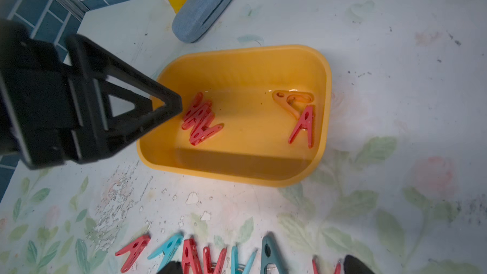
(1) Need depth of the grey-blue oval case at pixel (201,17) from the camera. (in cm) A rough figure will do. Spell it out.
Solution: thirty-four centimetres
(2) What move in the plane at right angles to the fingers makes the tool tip face the grey-blue oval case at pixel (201,17) head-on? (in cm) A rough figure will do. Spell it out.
Solution: left eleven centimetres and up sixteen centimetres
